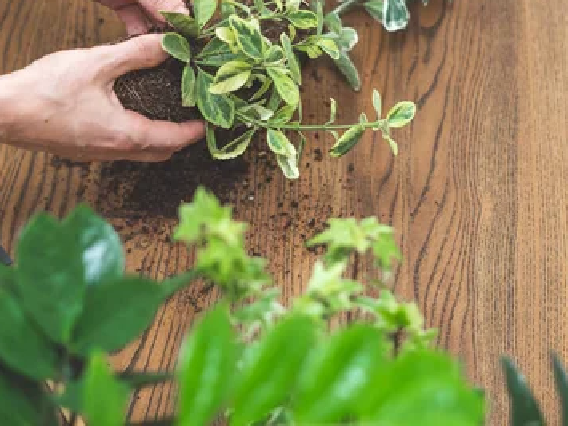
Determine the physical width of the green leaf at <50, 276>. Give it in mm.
36 millimetres
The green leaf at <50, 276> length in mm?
68 millimetres
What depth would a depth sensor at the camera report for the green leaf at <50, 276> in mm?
713 millimetres
